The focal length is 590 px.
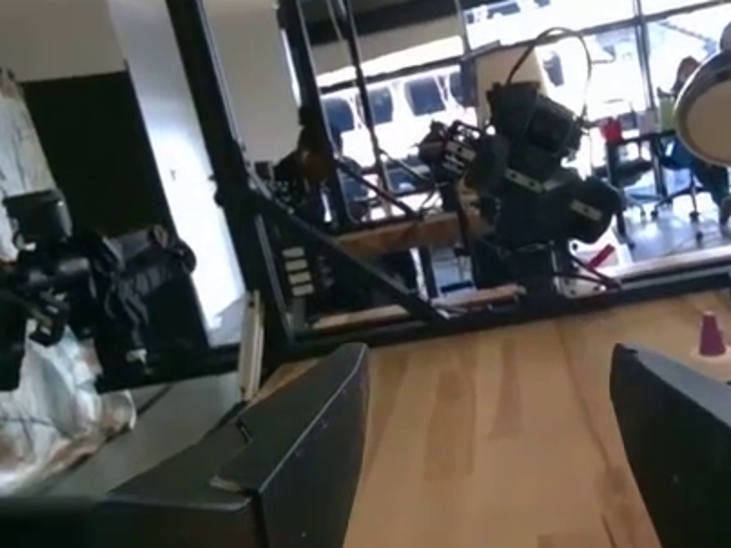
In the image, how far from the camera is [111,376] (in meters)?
0.896

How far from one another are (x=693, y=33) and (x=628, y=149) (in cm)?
102.3

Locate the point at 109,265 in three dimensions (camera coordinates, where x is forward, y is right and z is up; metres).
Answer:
(0.869, -0.347, 0.011)

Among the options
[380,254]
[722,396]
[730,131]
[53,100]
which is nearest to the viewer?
[722,396]

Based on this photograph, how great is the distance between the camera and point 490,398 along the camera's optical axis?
573 mm

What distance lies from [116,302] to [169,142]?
120.68 inches

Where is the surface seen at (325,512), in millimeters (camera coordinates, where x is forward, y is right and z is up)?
(82, -5, -32)

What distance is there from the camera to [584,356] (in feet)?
1.992

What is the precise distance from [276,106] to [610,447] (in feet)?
12.122

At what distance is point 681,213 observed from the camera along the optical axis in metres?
3.905

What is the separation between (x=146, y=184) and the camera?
11.843 ft

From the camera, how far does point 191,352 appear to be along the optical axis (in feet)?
2.892

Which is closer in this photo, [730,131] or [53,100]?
[730,131]

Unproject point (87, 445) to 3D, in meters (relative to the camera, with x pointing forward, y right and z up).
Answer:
(2.839, -1.230, -0.770)

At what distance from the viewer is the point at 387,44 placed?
4782mm

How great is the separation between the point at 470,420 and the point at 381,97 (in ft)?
14.742

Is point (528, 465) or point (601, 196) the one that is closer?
point (528, 465)

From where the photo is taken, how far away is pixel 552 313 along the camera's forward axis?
75.0cm

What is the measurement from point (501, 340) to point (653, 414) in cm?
64.6

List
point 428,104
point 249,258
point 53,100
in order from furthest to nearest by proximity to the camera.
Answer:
1. point 428,104
2. point 53,100
3. point 249,258

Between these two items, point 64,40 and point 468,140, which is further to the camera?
point 64,40

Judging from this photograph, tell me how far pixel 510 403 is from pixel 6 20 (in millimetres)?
4183

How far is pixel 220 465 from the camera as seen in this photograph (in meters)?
0.066
